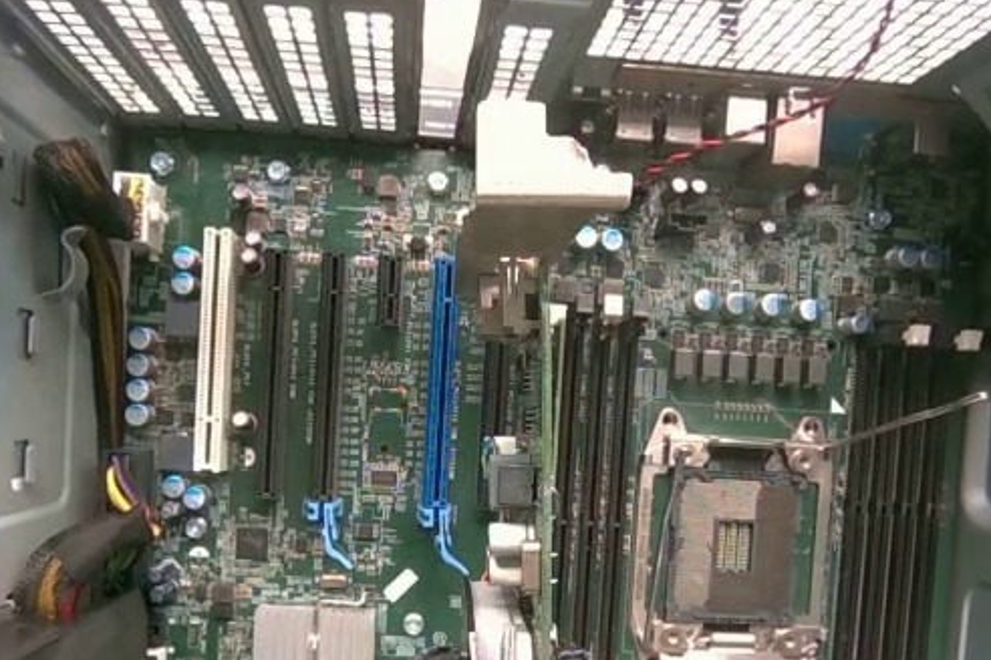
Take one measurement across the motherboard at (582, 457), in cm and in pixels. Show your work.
True size ≈ 31.0 cm
Opposite edges: (149, 453), (956, 462)
Size in pixels = sqrt((956 - 149)^2 + (462 - 453)^2) = 807 px
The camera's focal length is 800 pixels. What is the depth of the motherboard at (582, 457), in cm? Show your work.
Distance = focal length * true size / size in pixels = 800 * 31.0 / 807 = 30.7 cm
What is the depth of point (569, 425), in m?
0.296
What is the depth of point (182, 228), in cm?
28.6
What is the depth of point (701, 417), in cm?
30.2
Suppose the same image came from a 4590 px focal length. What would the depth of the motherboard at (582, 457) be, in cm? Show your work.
Distance = focal length * true size / size in pixels = 4590 * 31.0 / 807 = 176.3 cm
